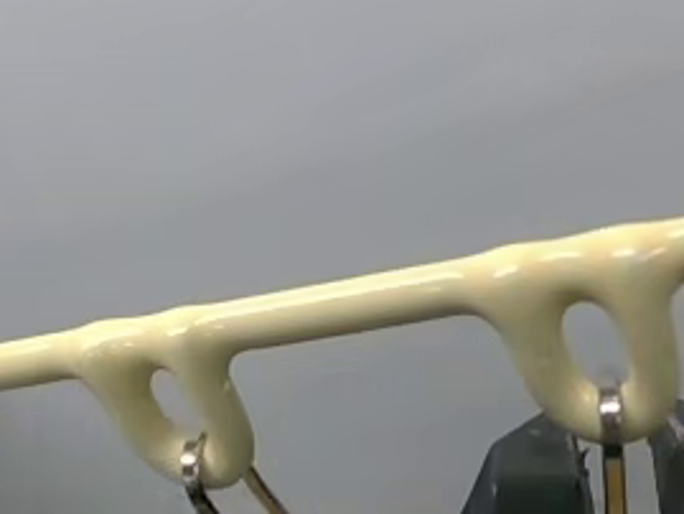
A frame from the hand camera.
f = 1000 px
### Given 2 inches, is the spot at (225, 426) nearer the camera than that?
no

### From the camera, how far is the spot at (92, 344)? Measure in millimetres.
roughly 105 millimetres

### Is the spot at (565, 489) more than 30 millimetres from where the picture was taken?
yes

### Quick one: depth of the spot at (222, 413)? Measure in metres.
roughly 0.10 metres

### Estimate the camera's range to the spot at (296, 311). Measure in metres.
roughly 0.10 metres

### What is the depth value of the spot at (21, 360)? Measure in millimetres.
roughly 111 millimetres

